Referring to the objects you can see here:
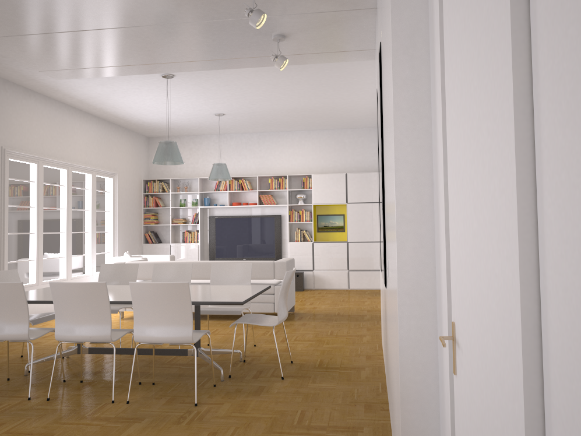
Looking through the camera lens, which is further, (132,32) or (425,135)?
(132,32)

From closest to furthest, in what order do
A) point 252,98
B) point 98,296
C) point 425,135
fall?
point 425,135
point 98,296
point 252,98

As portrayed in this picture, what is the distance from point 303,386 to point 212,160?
27.1 feet

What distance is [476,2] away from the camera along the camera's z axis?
1170 mm

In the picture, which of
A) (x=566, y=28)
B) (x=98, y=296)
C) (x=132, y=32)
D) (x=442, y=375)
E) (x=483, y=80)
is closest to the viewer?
(x=566, y=28)

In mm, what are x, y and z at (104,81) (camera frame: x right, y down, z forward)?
(-2723, -1996, 7510)

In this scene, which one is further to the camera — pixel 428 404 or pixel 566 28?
pixel 428 404

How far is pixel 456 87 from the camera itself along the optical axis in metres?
1.46

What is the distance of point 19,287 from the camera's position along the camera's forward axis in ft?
13.4

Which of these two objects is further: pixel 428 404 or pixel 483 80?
pixel 428 404

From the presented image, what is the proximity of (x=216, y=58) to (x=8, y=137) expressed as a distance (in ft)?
11.6

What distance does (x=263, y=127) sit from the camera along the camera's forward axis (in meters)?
11.2

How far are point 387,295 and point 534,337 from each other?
2693mm

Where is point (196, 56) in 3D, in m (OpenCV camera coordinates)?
(-1.10, -1.87, 5.97)

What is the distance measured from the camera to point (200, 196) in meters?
11.6

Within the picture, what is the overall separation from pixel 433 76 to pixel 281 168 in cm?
957

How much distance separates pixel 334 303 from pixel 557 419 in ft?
27.3

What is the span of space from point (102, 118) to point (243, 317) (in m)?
6.65

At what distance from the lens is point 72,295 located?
4015 millimetres

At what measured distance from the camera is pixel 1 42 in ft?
17.8

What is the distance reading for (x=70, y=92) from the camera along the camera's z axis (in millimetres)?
8080

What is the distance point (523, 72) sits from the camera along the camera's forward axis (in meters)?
0.87

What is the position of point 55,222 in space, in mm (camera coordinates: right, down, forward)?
(-3888, 71, 8573)
